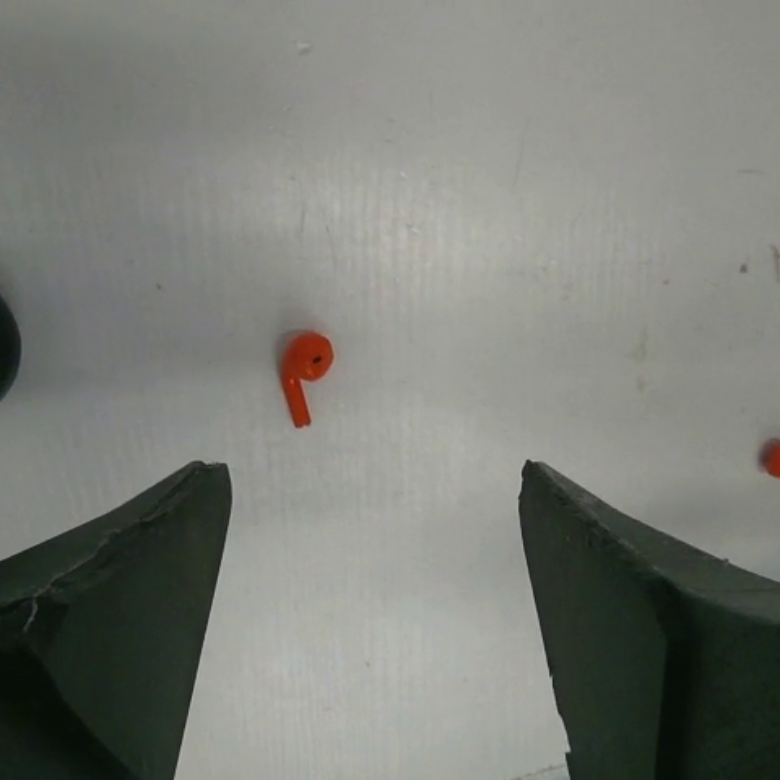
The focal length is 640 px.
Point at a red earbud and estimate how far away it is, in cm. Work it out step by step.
Pixel: (307, 361)
Edge pixels: (289, 409), (317, 333)
Size in the image = √((317 − 289)² + (409 − 333)²) = 81 px
Real size ≈ 2.7 cm
Distance from the camera = focal length × real size / size in the image = 640 × 2.7 / 81 = 21.3 cm
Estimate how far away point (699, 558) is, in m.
0.088
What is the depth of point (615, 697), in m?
0.086
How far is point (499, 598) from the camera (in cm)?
26.4
